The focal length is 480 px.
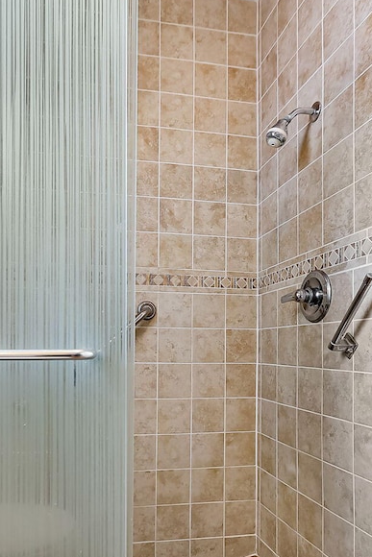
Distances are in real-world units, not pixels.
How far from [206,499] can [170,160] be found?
5.09ft

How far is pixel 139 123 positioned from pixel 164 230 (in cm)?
49

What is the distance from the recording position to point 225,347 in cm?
224

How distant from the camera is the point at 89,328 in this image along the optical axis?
3.26 ft

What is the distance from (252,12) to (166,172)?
0.89 m

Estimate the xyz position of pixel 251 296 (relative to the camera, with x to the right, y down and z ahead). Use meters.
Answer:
(0.30, 0.09, 2.32)

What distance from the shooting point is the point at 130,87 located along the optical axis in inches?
43.9

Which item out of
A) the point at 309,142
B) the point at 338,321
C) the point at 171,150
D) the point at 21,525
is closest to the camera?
the point at 21,525

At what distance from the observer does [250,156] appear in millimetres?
2398

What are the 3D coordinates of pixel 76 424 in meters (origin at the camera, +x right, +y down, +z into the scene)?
(-0.23, 0.30, 0.96)

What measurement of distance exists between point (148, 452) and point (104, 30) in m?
1.63

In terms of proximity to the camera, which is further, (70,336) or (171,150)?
(171,150)

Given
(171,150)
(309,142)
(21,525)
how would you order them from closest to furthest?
1. (21,525)
2. (309,142)
3. (171,150)

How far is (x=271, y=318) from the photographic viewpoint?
85.2 inches

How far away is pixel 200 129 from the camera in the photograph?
2.33 metres

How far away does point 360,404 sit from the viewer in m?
1.48

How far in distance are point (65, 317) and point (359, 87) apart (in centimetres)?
121

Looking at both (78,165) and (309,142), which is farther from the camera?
(309,142)

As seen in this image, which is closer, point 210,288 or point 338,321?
point 338,321

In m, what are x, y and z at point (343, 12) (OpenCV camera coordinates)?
(0.51, -0.86, 1.77)

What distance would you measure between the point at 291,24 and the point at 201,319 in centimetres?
125

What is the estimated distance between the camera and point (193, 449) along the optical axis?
2.13 metres

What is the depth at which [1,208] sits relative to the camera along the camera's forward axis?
97cm
